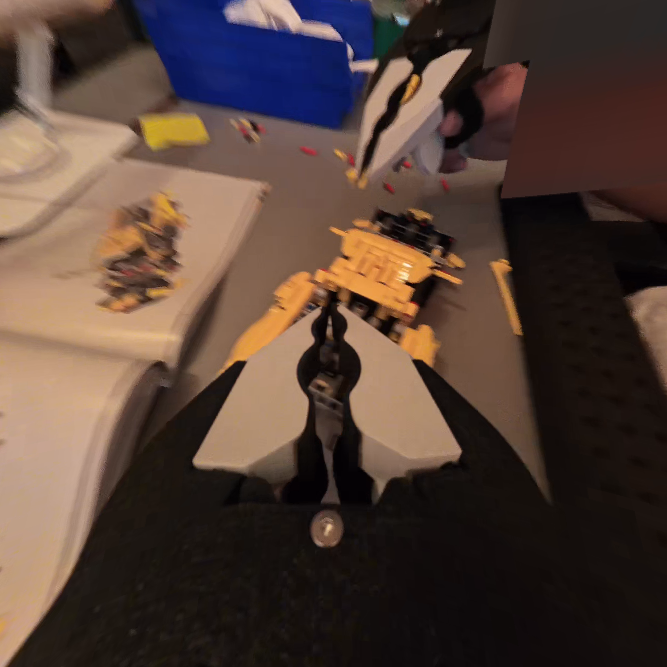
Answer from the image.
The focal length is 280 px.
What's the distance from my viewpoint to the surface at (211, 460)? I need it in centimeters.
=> 6.5cm
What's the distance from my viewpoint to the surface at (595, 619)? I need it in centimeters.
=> 4.3cm
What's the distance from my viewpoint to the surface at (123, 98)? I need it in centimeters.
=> 43.3cm
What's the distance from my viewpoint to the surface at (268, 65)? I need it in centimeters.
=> 37.9cm
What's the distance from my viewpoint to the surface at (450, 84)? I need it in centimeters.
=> 18.3cm
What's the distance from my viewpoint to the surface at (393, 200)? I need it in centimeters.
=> 35.1cm
